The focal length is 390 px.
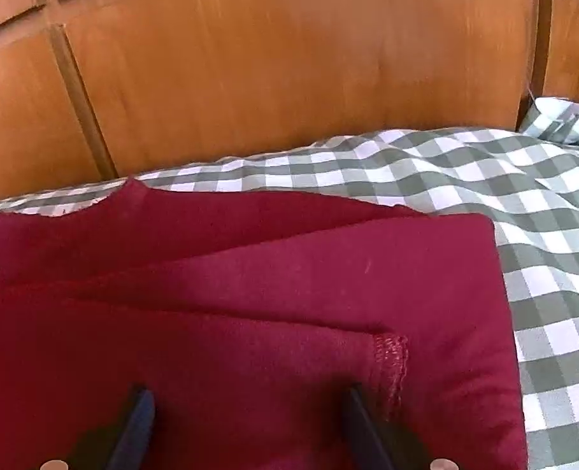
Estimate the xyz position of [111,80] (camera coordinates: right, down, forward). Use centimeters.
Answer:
(-13.2, -12.5, 26.6)

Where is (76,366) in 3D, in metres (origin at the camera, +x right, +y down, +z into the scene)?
(-0.069, 0.041, 0.108)

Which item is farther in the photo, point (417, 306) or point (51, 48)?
point (51, 48)

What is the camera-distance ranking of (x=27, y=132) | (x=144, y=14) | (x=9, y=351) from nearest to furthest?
(x=9, y=351) < (x=144, y=14) < (x=27, y=132)

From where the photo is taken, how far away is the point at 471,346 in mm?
112

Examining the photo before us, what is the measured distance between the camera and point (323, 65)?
0.919 feet

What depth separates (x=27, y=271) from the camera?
16.3 centimetres

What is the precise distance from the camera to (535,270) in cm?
15.5

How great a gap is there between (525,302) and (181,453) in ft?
0.47

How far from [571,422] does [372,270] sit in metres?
0.10

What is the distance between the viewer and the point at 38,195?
0.825 ft

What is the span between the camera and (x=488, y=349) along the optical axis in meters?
0.11

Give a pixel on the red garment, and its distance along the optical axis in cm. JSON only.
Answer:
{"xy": [186, 331], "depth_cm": 11.4}

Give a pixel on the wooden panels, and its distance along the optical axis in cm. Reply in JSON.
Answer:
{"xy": [250, 64], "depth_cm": 27.4}

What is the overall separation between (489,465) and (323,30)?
27.8 centimetres

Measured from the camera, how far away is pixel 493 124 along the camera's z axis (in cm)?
31.6

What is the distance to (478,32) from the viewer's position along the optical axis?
0.26m

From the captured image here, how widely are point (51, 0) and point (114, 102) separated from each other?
104 millimetres
